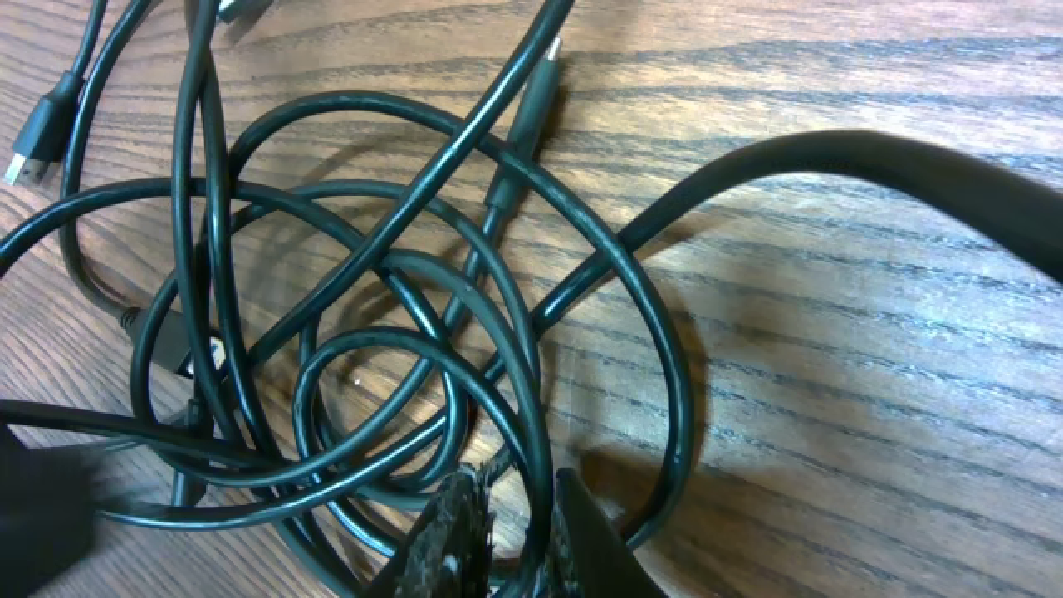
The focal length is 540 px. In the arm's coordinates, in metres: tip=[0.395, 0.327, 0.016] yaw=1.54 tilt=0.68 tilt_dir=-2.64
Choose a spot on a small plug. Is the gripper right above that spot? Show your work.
Small plug: pixel (42, 138)
Going straight down, the gripper lands at: (534, 489)
Error right in the picture ≈ -0.215 m
Error up in the picture ≈ 0.110 m
Picture right, in the arm's axes = (cos(yaw), sin(yaw)) = (cos(1.54), sin(1.54)) = (0.031, 1.000)
Picture up, in the arm's axes = (-sin(yaw), cos(yaw)) = (-1.000, 0.031)
Move = error right · picture right + error up · picture up = -0.215 · (0.031, 1.000) + 0.110 · (-1.000, 0.031) = (-0.117, -0.212) m
New position = tip + move = (0.395, 0.327) + (-0.117, -0.212) = (0.278, 0.115) m
Distance to move = √((-0.117)² + (-0.212)²) = 0.242 m
Lined up (within 0.02 m)? 0.242 ≥ 0.02, so no
